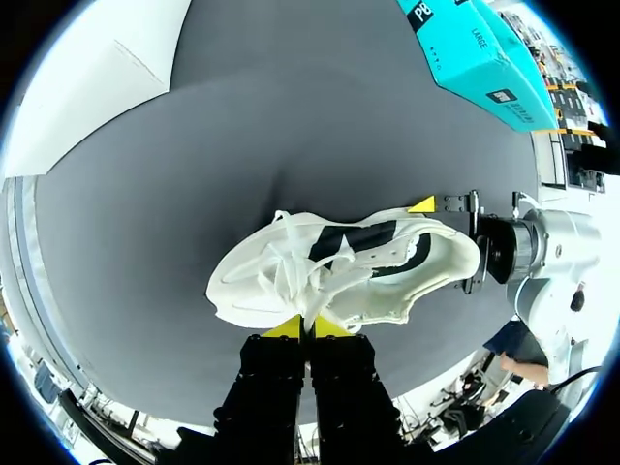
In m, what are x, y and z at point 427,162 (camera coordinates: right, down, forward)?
(0.172, -0.108, 0.245)

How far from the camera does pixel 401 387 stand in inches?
14.10

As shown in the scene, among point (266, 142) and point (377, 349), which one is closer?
point (266, 142)

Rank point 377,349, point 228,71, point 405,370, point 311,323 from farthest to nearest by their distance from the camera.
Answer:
point 405,370 > point 377,349 > point 228,71 > point 311,323

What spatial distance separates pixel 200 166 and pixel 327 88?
178 mm

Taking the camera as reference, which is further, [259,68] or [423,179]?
[423,179]

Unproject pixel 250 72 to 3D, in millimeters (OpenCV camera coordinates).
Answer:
(-70, -200, 181)

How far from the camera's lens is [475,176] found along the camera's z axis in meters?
0.269

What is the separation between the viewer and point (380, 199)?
24.4cm

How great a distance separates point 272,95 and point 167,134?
136 millimetres

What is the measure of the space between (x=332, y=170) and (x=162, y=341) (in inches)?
14.04

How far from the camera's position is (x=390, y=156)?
0.768 feet

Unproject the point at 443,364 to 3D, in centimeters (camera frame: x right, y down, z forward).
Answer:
(35.9, 33.9, 37.8)

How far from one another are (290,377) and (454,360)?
2.015ft

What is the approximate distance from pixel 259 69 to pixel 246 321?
286mm

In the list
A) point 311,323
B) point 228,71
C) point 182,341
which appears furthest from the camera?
point 182,341

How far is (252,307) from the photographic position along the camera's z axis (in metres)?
0.176

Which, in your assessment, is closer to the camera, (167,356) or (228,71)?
(228,71)

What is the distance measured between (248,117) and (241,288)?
183mm

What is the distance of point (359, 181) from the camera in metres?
0.234

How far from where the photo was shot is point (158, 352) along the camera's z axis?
0.235 metres

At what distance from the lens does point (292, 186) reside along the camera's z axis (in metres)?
0.222

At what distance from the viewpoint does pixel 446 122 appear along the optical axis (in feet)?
0.778
